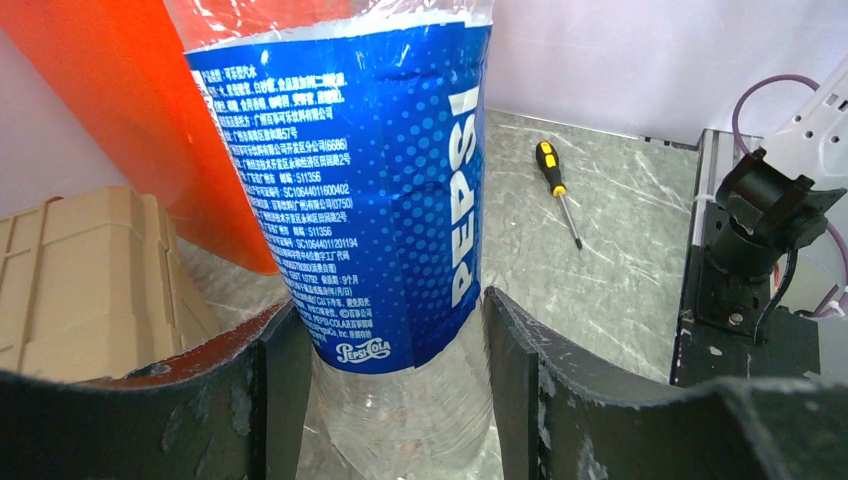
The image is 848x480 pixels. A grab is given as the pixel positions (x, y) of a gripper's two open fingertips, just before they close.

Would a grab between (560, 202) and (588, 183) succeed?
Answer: No

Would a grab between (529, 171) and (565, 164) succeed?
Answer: Yes

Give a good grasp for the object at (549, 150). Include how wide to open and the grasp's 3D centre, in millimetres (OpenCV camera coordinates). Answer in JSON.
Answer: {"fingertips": [[535, 176], [565, 171]], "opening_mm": 46, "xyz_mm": [188, -101, 635]}

